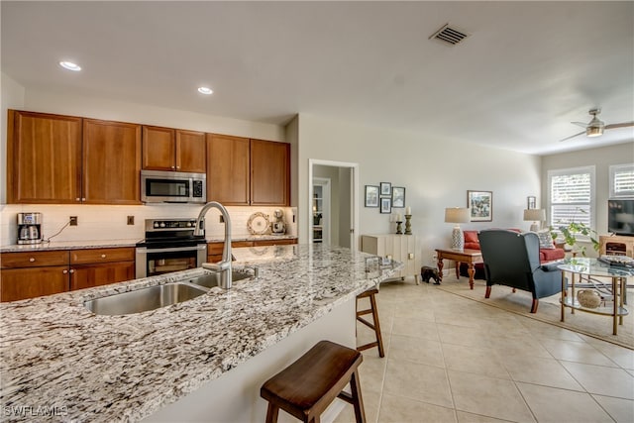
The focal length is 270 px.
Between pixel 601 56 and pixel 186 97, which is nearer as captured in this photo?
pixel 601 56

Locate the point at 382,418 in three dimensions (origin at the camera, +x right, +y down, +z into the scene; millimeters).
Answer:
(413, 1299, 1690)

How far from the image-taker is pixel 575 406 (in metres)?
1.77

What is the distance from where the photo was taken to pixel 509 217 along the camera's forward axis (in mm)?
6266

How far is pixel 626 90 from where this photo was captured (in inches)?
123

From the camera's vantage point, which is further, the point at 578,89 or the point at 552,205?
the point at 552,205

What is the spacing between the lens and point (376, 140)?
4.67 meters

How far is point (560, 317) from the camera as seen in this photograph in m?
3.15

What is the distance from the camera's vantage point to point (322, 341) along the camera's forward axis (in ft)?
4.55

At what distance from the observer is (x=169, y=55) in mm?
2416

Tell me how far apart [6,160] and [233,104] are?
2421 millimetres

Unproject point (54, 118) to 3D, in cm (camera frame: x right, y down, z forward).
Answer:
(-292, -104, 300)

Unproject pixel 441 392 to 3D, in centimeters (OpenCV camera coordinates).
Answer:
(88, 129, 191)

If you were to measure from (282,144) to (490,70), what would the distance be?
2.74m

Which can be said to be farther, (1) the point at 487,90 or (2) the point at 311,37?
(1) the point at 487,90

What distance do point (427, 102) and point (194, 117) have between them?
3.20 metres

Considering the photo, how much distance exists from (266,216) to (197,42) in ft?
8.34

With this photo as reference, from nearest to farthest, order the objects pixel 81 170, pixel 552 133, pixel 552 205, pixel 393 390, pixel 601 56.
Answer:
pixel 393 390, pixel 601 56, pixel 81 170, pixel 552 133, pixel 552 205

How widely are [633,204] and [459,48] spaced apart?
18.7 feet

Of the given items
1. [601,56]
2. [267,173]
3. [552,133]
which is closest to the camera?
[601,56]

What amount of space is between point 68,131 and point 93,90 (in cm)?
54

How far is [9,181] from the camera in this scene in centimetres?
283

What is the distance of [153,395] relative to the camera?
562mm
